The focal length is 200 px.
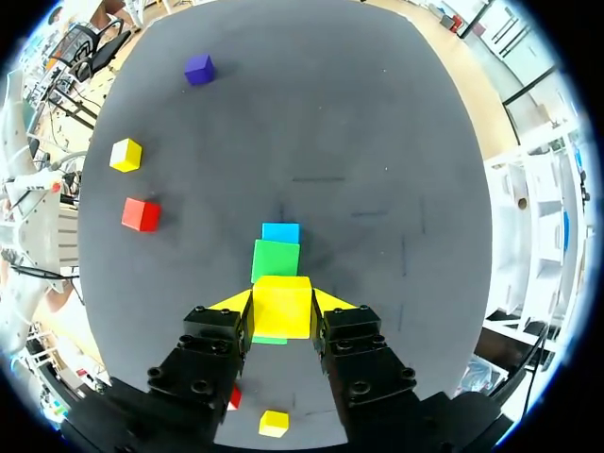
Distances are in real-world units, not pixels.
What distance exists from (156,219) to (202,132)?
109mm

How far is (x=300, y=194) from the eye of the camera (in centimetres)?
19.1

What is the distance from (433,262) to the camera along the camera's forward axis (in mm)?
188

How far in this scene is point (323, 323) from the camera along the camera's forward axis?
0.08 metres

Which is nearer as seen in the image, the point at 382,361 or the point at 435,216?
the point at 382,361

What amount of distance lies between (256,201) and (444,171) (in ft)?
0.78

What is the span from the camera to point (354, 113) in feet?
0.65

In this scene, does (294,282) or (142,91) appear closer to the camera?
(294,282)

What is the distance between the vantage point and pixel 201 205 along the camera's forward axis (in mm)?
188

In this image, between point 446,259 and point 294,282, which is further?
point 446,259

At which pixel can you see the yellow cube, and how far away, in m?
[281,306], 0.091 m

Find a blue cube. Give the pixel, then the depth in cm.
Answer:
[280,233], 15.7 cm

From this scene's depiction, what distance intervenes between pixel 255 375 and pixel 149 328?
14.1 centimetres

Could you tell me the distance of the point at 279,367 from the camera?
17.6 centimetres

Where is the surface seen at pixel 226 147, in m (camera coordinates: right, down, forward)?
(-0.066, -0.076, 0.192)

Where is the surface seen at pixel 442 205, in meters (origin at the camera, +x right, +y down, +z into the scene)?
(0.187, -0.018, 0.193)

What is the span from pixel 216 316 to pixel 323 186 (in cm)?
15.3

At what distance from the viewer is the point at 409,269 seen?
187 millimetres

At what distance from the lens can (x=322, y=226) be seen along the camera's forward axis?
189mm

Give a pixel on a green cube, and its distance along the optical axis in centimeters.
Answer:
(276, 261), 12.9 centimeters
